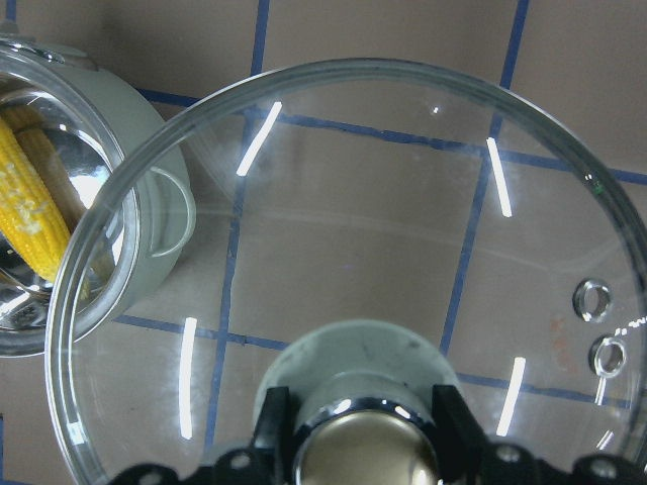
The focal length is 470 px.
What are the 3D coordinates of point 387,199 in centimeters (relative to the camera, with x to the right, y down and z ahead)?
(6.2, -4.3, 46.8)

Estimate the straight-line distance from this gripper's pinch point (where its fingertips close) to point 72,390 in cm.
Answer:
11.8

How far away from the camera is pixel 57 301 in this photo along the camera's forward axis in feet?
0.608

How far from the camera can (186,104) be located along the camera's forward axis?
18.03 inches

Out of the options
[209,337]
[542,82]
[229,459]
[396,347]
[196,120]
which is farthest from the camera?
[209,337]

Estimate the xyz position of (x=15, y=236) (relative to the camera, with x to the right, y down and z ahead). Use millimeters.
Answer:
(-263, -5, 397)

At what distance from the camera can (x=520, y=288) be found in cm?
47.7

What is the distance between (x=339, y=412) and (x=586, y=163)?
0.132m

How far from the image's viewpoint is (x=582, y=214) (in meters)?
0.448

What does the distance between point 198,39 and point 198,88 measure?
0.145 ft

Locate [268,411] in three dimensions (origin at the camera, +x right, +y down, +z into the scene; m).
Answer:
(-0.017, 0.049, 0.137)

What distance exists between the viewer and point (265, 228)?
47.8 centimetres

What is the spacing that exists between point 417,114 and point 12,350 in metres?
0.407

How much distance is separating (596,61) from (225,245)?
1.305 feet

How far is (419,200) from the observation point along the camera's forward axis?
18.40 inches

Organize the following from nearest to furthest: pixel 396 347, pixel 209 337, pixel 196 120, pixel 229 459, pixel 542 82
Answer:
pixel 229 459
pixel 396 347
pixel 196 120
pixel 542 82
pixel 209 337

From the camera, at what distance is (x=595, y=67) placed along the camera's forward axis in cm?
43.6

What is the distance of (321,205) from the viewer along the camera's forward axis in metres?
0.470

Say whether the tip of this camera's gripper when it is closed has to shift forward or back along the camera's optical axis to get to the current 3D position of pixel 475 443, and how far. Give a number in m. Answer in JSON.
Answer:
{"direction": "back", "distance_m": 0.043}

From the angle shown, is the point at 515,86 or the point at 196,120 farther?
the point at 515,86

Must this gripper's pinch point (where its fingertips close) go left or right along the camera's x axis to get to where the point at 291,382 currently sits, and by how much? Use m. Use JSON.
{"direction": "left", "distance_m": 0.022}

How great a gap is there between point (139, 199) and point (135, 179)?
0.169m

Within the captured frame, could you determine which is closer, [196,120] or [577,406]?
[196,120]

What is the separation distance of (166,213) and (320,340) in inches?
9.91

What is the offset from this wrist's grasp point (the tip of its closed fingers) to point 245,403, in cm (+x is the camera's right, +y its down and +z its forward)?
(-10.0, 12.0, 35.8)

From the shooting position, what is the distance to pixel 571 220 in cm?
45.1

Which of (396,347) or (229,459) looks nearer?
(229,459)
